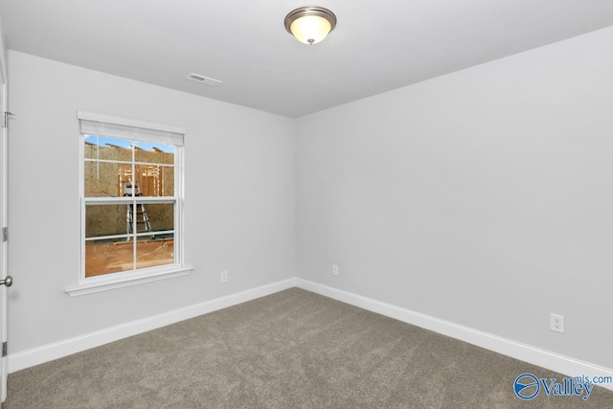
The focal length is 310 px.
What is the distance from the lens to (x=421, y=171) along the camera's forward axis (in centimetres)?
305

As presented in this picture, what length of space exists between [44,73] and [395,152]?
3158 mm

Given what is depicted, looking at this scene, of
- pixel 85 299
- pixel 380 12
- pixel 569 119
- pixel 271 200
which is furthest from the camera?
pixel 271 200

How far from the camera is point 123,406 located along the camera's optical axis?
1.94 m

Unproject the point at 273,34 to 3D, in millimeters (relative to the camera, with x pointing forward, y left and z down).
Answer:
(2129, 226, -1168)

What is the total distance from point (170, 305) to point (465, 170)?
3159mm

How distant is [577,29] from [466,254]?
1.80m

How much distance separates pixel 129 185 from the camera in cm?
302

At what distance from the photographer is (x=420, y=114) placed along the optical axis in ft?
10.00

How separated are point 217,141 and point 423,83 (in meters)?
2.26

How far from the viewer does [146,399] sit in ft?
6.57

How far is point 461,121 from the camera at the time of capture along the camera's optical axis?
277 cm

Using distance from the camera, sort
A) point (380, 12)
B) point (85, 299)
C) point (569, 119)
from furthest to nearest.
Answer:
point (85, 299) → point (569, 119) → point (380, 12)

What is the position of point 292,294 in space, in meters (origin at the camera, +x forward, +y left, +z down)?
(4.04, 0.18, 1.17)

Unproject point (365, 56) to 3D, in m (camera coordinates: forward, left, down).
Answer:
(2.48, -0.47, -1.18)

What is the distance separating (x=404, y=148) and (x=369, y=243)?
43.8 inches

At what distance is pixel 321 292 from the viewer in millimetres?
4039

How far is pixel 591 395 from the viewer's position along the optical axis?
2.05m

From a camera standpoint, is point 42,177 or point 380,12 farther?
point 42,177

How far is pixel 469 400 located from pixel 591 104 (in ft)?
7.11

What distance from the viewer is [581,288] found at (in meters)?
2.22
